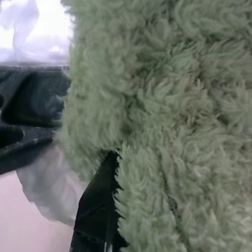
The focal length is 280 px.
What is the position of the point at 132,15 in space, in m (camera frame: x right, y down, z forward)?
(0.001, -0.024, 0.059)

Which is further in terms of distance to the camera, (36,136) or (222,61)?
(36,136)

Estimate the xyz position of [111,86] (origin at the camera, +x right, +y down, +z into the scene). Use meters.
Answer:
(-0.003, -0.009, 0.063)

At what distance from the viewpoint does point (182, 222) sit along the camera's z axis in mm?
55

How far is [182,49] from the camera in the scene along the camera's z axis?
60 mm

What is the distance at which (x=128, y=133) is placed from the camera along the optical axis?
0.065m

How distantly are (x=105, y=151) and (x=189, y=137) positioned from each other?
2.3 centimetres

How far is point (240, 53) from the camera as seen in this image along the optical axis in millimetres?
60

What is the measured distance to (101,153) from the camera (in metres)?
0.073

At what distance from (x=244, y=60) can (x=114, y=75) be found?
29 millimetres

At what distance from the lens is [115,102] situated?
0.064 m

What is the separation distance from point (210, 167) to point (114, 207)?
23mm

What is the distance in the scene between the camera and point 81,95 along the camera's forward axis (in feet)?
0.225

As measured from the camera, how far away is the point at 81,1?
0.207 feet

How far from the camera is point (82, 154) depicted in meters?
0.077

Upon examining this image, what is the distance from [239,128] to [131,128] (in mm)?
24

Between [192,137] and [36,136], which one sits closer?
[192,137]

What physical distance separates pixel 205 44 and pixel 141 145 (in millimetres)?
27

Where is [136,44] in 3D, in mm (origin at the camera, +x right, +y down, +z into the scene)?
(2, -18, 60)

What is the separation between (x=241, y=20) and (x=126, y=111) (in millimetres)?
33

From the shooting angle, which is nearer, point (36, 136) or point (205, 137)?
point (205, 137)
